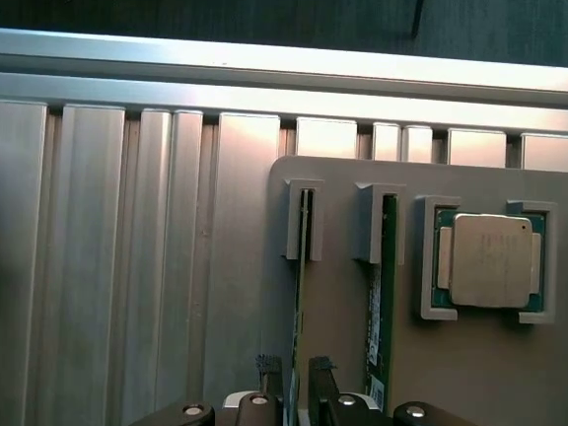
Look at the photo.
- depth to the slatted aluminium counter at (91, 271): 8 inches
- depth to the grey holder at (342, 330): 7 inches
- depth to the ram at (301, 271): 7 inches
